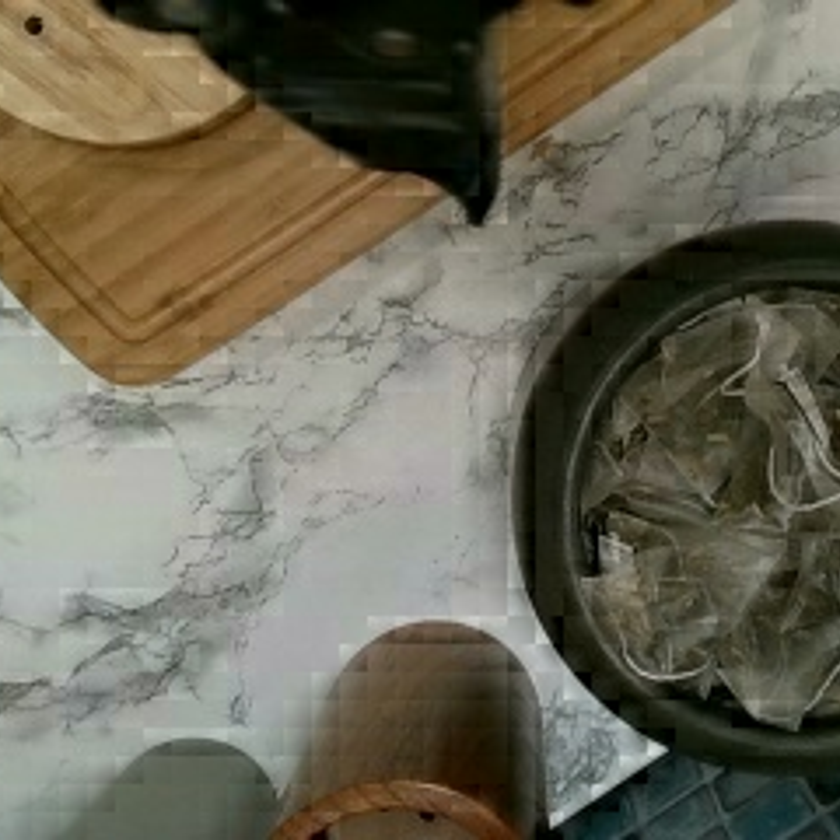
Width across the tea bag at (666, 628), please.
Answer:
1.2 in
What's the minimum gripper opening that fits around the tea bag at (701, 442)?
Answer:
1.0 in
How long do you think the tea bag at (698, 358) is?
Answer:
1.1 in
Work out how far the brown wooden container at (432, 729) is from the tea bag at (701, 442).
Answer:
5.0 in
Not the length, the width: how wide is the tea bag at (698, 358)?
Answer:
0.7 in
